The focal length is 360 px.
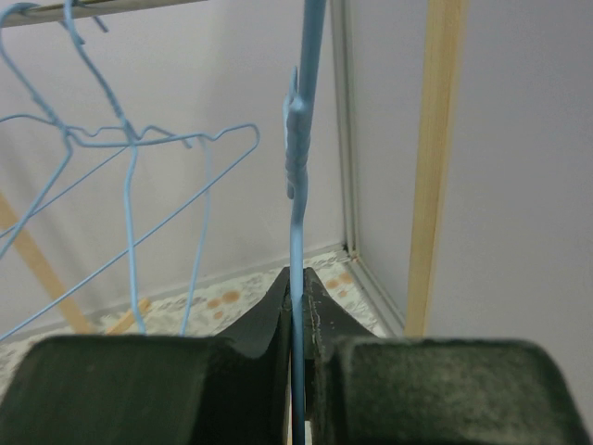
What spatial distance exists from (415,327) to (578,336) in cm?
23.1

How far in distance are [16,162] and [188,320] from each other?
1.390 ft

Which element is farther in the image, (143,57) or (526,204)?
(143,57)

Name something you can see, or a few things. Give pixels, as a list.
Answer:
- hanger (296, 176)

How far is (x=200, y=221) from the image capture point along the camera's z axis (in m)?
0.786

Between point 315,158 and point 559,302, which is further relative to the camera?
point 315,158

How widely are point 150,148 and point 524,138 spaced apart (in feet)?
1.970

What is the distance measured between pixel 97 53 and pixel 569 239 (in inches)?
27.18

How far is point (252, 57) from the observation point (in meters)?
0.649

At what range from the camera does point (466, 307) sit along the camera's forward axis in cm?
51.7

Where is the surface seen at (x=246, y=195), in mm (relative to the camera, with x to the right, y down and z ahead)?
(-116, -68, 787)

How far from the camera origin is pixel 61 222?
0.700m

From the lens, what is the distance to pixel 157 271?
32.27 inches

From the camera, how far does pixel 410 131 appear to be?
1.762 feet

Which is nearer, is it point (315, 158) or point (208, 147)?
point (208, 147)

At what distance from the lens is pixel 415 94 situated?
1.640ft

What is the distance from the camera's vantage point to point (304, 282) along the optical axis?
0.393 ft

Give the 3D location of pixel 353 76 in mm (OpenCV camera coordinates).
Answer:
(101, -284, 683)
